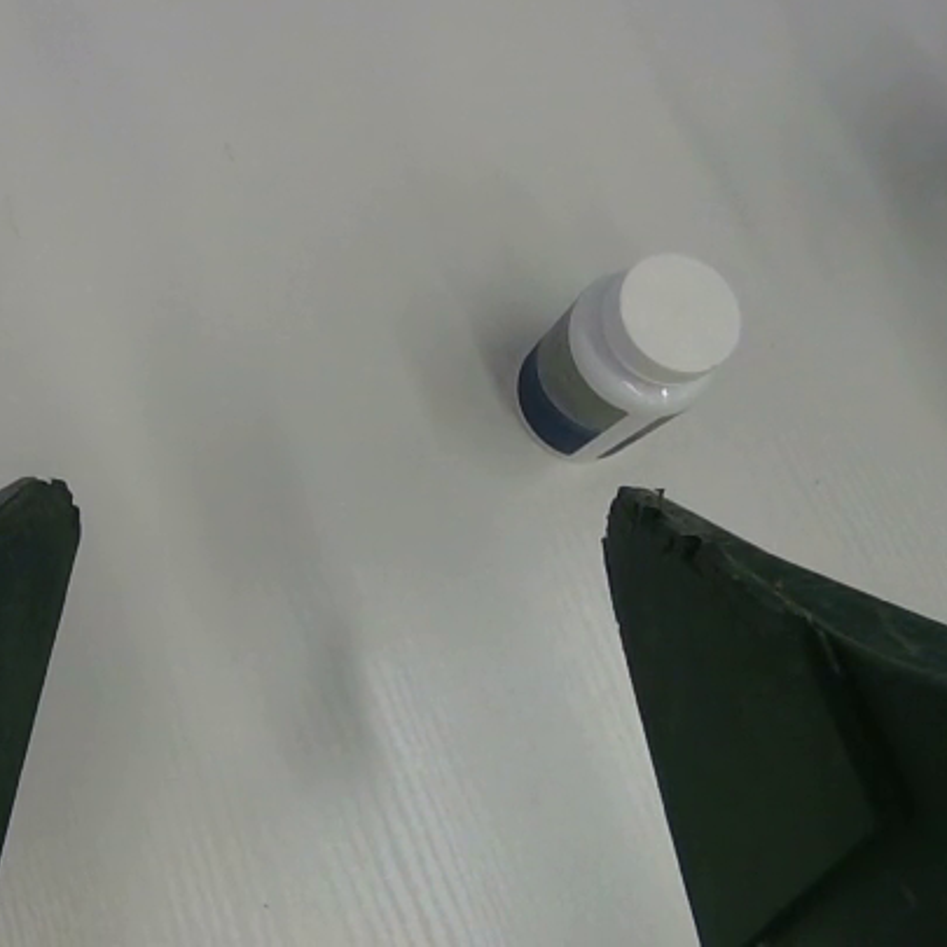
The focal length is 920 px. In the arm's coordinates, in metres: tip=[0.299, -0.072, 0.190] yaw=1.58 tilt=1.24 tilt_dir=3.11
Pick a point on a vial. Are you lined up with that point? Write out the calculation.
Vial: pixel (644, 340)
Spot straight below the gripper: (285, 623)
Offset right in the picture ≈ 0.099 m
Offset up in the picture ≈ 0.071 m
Picture right, in the arm's axes = (cos(yaw), sin(yaw)) = (cos(1.58), sin(1.58)) = (-0.009, 1.000)
Picture up, in the arm's axes = (-sin(yaw), cos(yaw)) = (-1.000, -0.009)
Move = offset right * picture right + offset up * picture up = 0.099 * (-0.009, 1.000) + 0.071 * (-1.000, -0.009) = (-0.072, 0.098) m
Goal = tip + move = (0.299, -0.072) + (-0.072, 0.098) = (0.227, 0.026) m
Length of the move = sqrt((-0.072)^2 + 0.098^2) = 0.122 m
Lined up (within 0.02 m)? 0.122 >= 0.02, so no
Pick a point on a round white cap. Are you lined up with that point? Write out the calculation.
Round white cap: pixel (679, 309)
Spot straight below the gripper: (285, 623)
Offset right in the picture ≈ 0.111 m
Offset up in the picture ≈ 0.081 m
Picture right, in the arm's axes = (cos(yaw), sin(yaw)) = (cos(1.58), sin(1.58)) = (-0.009, 1.000)
Picture up, in the arm's axes = (-sin(yaw), cos(yaw)) = (-1.000, -0.009)
Move = offset right * picture right + offset up * picture up = 0.111 * (-0.009, 1.000) + 0.081 * (-1.000, -0.009) = (-0.082, 0.110) m
Goal = tip + move = (0.299, -0.072) + (-0.082, 0.110) = (0.217, 0.038) m
Length of the move = sqrt((-0.082)^2 + 0.110^2) = 0.137 m
Lined up (within 0.02 m)? 0.137 >= 0.02, so no
